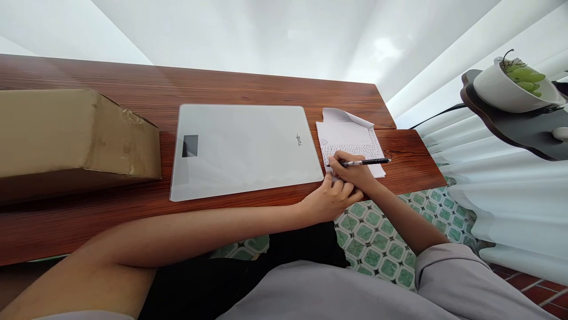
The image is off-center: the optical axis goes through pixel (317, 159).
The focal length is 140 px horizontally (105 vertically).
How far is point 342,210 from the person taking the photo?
0.275 metres

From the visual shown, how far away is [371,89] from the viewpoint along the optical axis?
0.503m

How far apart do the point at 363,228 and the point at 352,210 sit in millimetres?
134

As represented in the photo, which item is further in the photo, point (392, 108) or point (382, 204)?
point (392, 108)

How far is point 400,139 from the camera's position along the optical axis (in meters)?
0.431

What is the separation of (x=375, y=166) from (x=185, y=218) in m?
0.376

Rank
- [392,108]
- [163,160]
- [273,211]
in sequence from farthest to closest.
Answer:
[392,108] → [163,160] → [273,211]

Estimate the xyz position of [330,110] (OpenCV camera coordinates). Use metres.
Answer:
(0.037, -0.181, 0.390)

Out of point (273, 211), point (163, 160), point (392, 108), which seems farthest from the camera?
point (392, 108)

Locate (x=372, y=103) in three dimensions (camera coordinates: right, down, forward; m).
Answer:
(0.184, -0.249, 0.465)

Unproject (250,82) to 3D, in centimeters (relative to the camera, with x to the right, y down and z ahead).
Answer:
(-18.3, -28.0, 38.4)

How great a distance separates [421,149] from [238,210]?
1.695 ft

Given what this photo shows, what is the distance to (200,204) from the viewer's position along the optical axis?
0.241 meters

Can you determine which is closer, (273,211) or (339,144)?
(273,211)

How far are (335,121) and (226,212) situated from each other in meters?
0.356

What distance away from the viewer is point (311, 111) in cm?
37.8

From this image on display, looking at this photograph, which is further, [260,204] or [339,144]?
[339,144]

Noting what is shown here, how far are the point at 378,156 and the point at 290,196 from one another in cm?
26.7

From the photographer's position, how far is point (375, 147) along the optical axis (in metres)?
0.391

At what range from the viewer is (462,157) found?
0.838m

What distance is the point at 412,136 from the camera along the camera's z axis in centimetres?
45.1

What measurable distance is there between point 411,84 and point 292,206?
58.4 cm

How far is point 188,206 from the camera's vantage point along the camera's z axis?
0.773 ft
